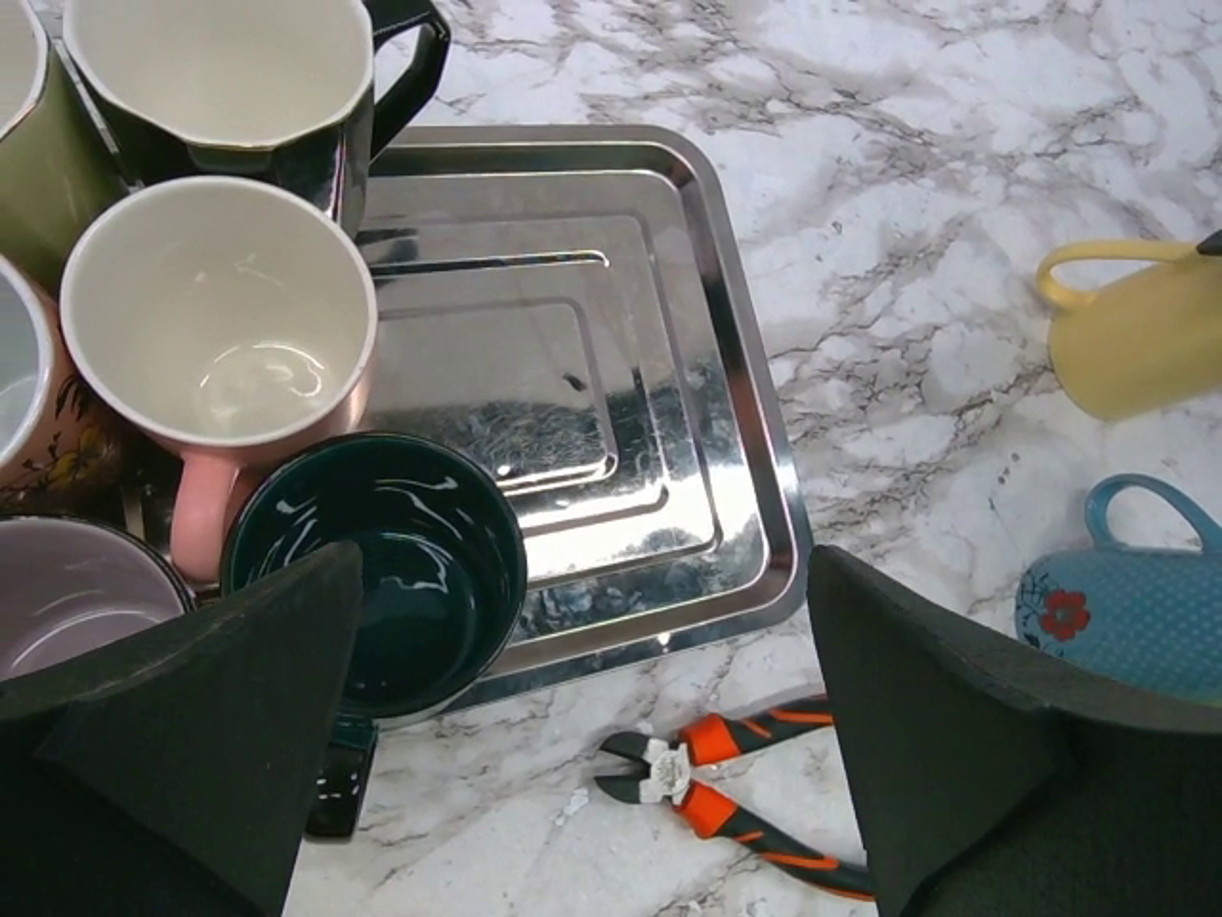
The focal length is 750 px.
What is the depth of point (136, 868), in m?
0.080
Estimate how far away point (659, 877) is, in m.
0.317
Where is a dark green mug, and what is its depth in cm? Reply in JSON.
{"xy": [434, 530], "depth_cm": 29.5}
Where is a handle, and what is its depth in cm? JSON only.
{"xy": [1104, 491], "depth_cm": 40.7}
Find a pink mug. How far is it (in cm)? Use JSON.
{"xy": [218, 304], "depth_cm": 26.4}
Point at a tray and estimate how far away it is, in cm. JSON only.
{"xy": [569, 335], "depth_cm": 35.7}
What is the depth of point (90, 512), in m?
0.279
